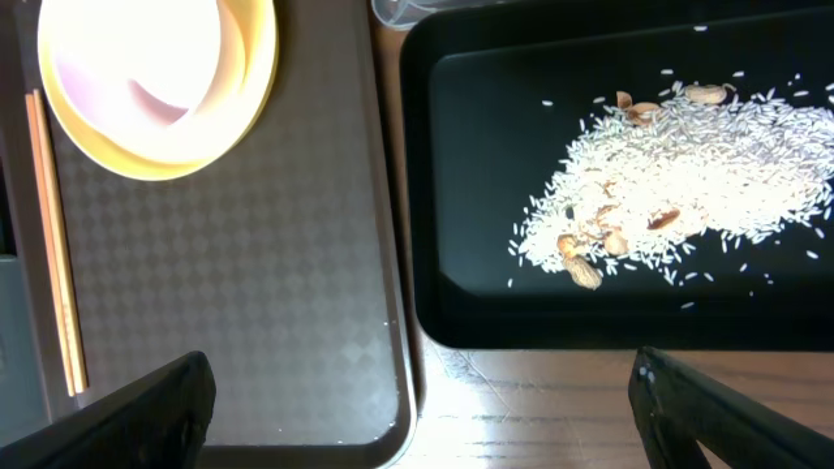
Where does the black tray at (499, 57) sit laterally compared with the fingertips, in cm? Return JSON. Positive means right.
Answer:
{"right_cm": 5.2}
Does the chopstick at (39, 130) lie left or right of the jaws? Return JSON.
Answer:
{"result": "left"}
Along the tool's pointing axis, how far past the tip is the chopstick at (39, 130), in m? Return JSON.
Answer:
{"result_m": 0.256}
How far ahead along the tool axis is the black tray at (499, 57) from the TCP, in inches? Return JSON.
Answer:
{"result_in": 8.3}
